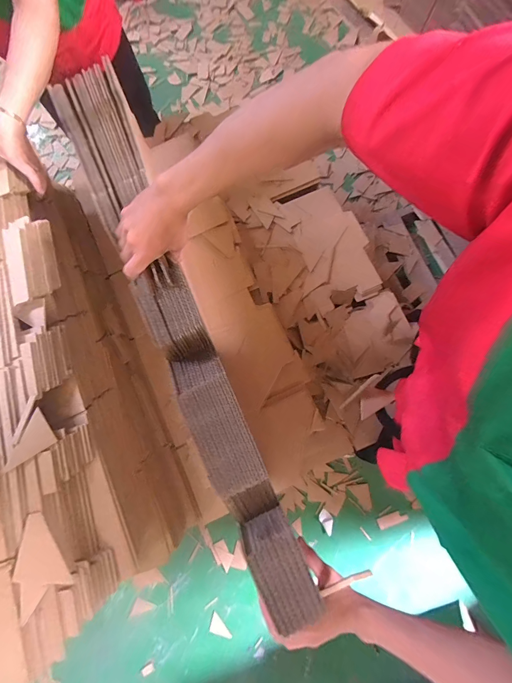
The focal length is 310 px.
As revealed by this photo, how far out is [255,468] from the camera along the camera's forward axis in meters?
0.409

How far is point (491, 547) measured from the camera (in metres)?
0.271

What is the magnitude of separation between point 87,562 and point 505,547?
0.607 m

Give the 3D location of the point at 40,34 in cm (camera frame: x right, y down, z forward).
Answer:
(-40.1, -57.3, 57.8)

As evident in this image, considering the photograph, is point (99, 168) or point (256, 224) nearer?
point (99, 168)

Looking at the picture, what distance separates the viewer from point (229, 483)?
0.406m

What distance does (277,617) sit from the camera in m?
0.388

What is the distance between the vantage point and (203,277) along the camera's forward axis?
815 millimetres

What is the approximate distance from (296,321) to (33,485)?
69.2 centimetres

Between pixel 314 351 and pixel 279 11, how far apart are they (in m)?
2.319

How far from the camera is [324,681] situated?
1199 millimetres

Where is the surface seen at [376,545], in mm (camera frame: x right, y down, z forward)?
(523, 889, 1349)

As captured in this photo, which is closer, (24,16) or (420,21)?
(24,16)

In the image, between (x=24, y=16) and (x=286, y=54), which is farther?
(x=286, y=54)

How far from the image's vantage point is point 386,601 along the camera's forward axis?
1323 millimetres

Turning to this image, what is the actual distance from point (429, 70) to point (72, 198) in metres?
0.980

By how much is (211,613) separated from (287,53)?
2.938 m

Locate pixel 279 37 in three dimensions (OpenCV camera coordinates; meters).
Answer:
(0.145, -1.847, 1.886)

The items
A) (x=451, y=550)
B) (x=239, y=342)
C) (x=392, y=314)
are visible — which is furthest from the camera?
(x=392, y=314)

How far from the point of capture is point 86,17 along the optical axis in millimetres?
793

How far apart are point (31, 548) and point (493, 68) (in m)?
0.777

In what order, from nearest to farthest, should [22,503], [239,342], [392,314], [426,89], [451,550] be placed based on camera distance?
[426,89]
[451,550]
[22,503]
[239,342]
[392,314]

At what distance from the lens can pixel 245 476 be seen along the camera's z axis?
40.7 centimetres
